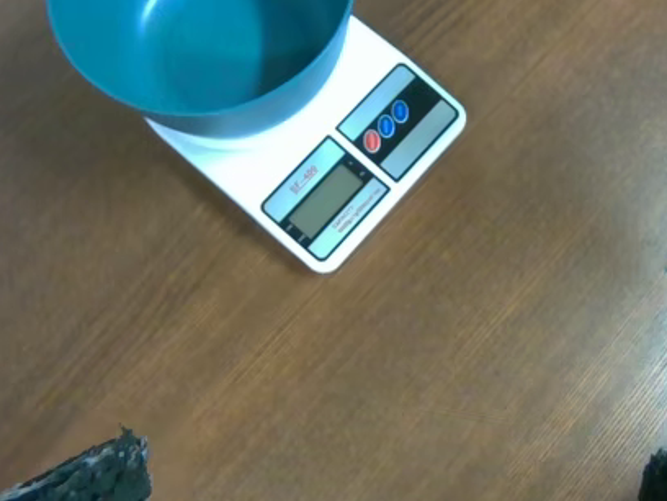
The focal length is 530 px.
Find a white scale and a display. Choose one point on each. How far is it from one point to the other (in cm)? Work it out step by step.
White scale: at (321, 172), depth: about 35.1 cm
Display: at (316, 210), depth: about 34.8 cm
Gap across the image: about 2.5 cm
Depth gap = 35.1 - 34.8 = 0.3 cm
Distance = sqrt(gap across the image^2 + depth gap^2) = sqrt(2.5^2 + 0.3^2) = 2.5 cm
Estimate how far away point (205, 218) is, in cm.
36.6
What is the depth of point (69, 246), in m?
0.360
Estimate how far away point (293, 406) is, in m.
0.340
